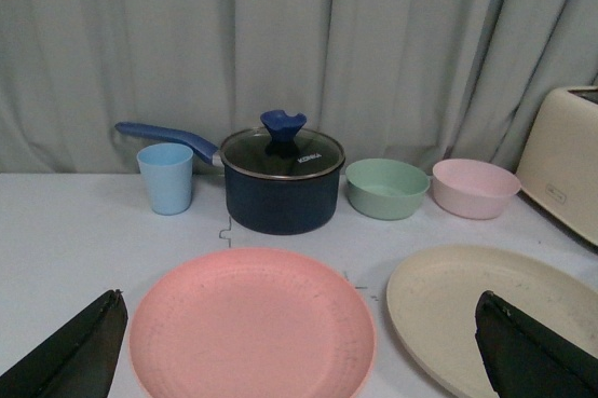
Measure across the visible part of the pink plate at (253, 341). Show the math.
Real size ~ 22.1 cm
Opposite edges: (128, 345), (375, 345)
Apparent size = 375 - 128 = 247 px
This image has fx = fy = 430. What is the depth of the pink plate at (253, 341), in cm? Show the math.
Depth = focal length * real size / apparent size = 430 * 22.1 / 247 = 38.5 cm
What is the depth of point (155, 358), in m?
0.394
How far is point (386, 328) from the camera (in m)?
0.433
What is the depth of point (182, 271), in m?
0.469
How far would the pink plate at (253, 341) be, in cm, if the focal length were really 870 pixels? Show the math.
Depth = focal length * real size / apparent size = 870 * 22.1 / 247 = 77.8 cm
